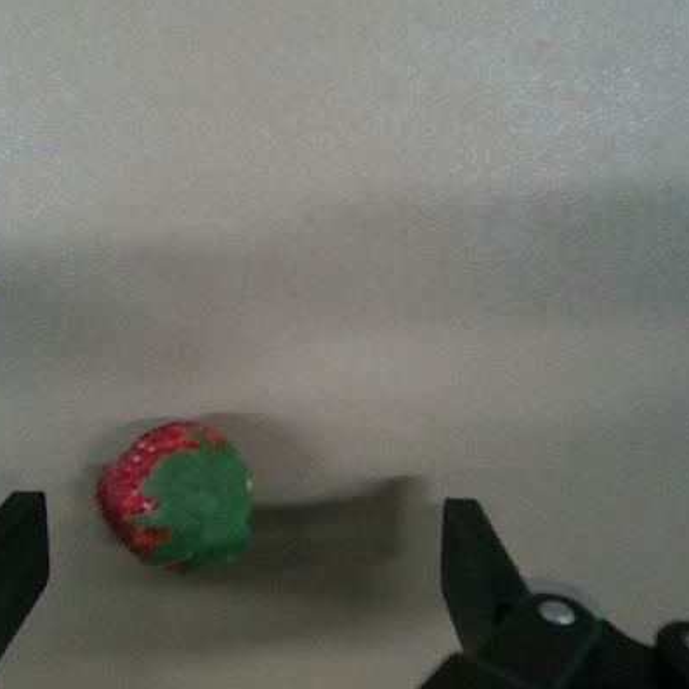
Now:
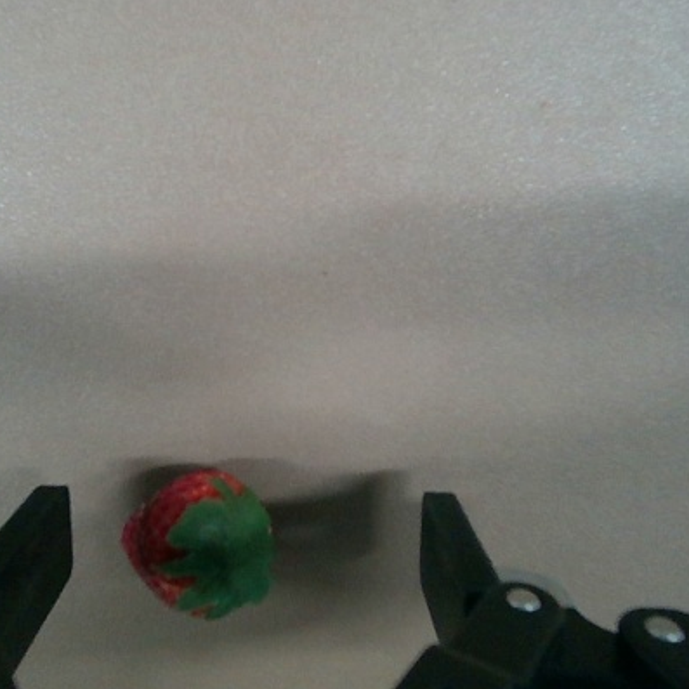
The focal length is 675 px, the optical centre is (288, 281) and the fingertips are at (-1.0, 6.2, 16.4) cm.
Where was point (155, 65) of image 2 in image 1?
[152, 51]
